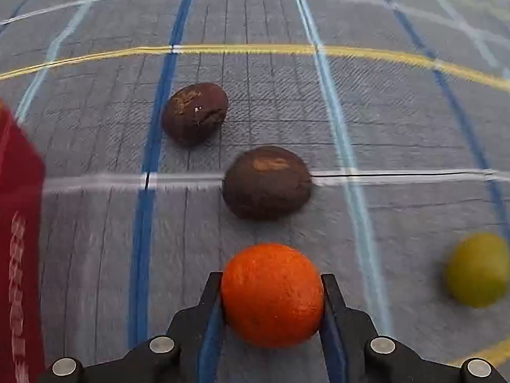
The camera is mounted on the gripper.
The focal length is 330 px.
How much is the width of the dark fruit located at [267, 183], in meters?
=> 0.039 m
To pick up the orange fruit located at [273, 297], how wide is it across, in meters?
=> 0.034 m
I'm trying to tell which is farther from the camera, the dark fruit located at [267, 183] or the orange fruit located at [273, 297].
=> The dark fruit
